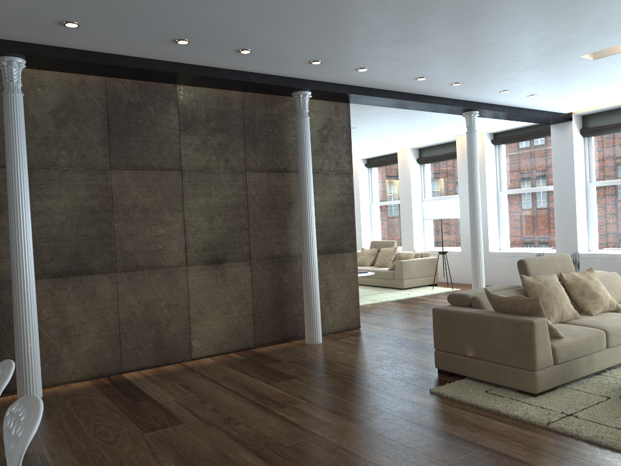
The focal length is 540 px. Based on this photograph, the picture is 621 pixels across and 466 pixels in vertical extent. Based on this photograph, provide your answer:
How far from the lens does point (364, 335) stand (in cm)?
650

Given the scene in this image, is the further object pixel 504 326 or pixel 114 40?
pixel 114 40

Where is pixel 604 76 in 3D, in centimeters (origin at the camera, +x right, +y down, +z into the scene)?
(357, -190, 653)

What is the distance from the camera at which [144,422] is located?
12.8 ft

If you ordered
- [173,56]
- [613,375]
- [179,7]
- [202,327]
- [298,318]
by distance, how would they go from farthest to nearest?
[298,318]
[202,327]
[173,56]
[613,375]
[179,7]

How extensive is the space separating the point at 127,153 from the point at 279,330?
8.50ft

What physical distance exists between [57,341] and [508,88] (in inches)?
236

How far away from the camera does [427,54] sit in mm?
5342

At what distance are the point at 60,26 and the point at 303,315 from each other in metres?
3.92

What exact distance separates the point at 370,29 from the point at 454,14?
694 mm

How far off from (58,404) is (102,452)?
1.28m

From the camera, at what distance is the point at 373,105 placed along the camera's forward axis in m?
7.04

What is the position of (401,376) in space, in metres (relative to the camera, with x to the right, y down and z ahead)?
(0.80, 1.26, 4.72)

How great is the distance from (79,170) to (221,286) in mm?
1858

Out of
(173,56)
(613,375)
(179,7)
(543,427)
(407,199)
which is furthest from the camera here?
(407,199)

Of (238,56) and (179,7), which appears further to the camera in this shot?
(238,56)

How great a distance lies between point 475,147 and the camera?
7.80 m

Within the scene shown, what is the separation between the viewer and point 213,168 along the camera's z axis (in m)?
5.84

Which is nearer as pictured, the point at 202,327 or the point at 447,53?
the point at 447,53

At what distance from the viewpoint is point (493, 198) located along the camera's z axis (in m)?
10.6

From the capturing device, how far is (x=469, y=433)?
11.2 feet

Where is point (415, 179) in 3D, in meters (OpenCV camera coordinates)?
(2.38, -1.22, 12.25)

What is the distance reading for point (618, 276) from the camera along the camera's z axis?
583 centimetres
